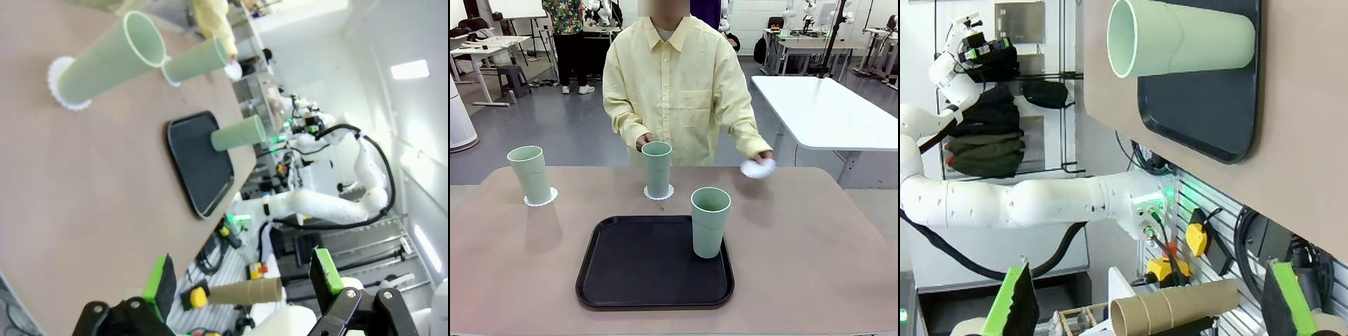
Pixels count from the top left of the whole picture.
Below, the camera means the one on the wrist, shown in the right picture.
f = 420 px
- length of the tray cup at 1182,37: 6.8 in
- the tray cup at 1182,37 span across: 2.9 in
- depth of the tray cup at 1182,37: 16.7 in
